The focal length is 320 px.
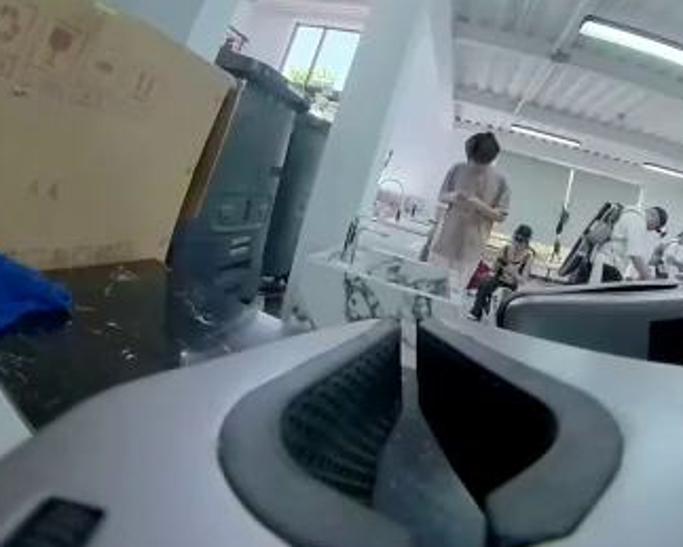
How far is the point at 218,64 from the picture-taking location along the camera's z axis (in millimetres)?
773

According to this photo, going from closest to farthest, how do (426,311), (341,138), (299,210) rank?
(426,311), (341,138), (299,210)

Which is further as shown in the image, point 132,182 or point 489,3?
point 489,3

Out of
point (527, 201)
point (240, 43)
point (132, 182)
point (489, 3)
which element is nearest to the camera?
point (132, 182)

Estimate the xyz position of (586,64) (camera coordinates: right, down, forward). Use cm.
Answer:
(220.2, -177.2, 189.2)

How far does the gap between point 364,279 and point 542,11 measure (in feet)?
8.835

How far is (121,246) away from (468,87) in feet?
12.845

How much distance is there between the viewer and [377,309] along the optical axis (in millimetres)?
885

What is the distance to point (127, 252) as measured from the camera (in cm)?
46.1

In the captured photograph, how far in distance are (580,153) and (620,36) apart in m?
2.079

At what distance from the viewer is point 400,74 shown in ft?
3.839

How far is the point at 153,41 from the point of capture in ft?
0.973

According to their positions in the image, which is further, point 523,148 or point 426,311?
point 523,148

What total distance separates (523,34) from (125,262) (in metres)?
3.305

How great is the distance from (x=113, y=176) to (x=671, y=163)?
492.0 cm

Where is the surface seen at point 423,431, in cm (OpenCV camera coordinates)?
(6.6, 14.3, 28.1)

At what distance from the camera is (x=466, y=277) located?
6.837ft

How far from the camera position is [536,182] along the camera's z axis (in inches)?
131.20

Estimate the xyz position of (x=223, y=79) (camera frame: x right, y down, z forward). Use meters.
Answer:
(-0.199, -0.287, 0.434)

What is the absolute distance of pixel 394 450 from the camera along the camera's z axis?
0.257 metres

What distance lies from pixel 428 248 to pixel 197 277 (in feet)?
5.079

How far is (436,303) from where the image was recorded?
0.836 metres

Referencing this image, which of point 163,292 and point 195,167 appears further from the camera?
point 195,167
